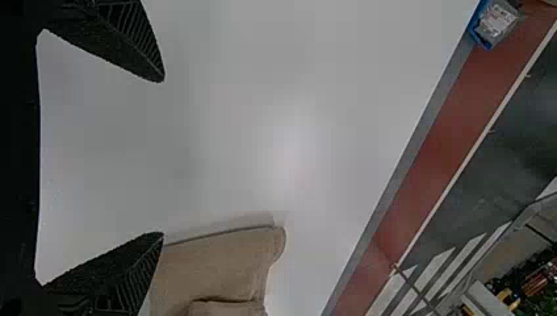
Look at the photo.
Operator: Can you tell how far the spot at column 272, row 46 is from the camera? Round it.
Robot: 10 inches
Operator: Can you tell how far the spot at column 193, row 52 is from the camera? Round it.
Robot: 9 inches
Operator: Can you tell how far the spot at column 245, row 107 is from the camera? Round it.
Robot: 11 inches
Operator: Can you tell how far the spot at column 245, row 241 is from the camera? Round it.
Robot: 15 inches
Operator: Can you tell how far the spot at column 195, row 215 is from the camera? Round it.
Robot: 13 inches
